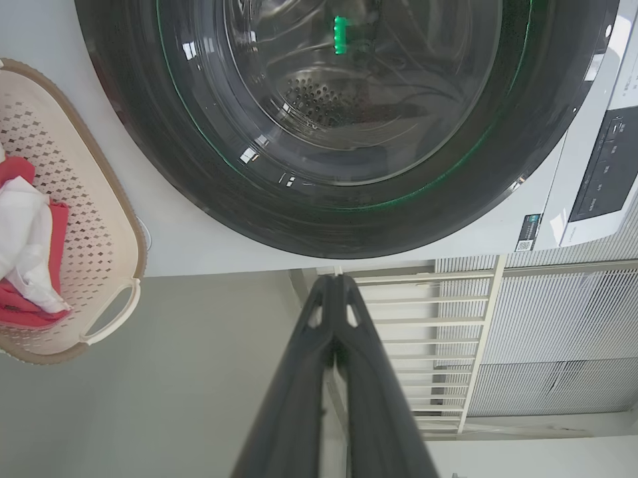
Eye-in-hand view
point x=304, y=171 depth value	18.0 inches
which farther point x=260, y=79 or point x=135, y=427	Point x=135, y=427
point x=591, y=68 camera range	11.6 inches
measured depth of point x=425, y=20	13.5 inches
